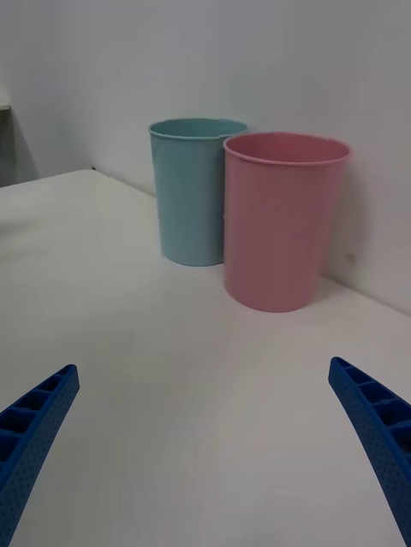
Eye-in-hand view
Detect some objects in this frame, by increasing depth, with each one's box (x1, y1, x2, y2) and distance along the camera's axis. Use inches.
pink plastic cup: [224, 132, 351, 312]; 15.4 in
light blue plastic cup: [149, 119, 247, 266]; 19.2 in

